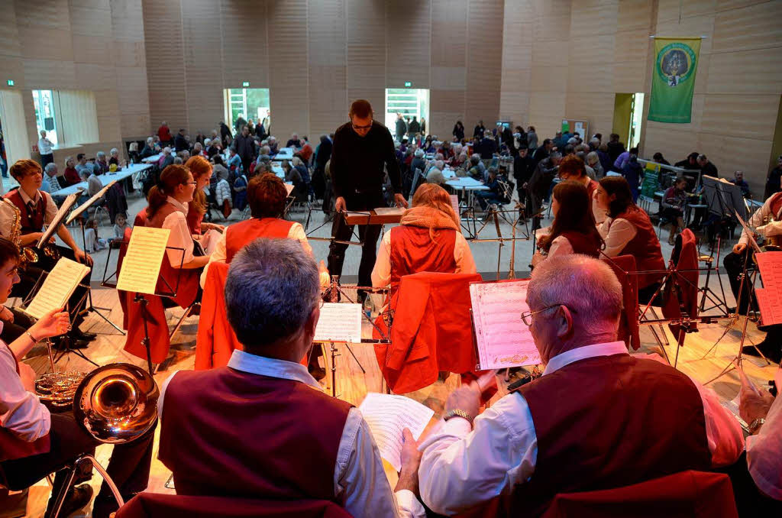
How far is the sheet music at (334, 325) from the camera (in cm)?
312.5
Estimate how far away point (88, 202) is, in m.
4.098
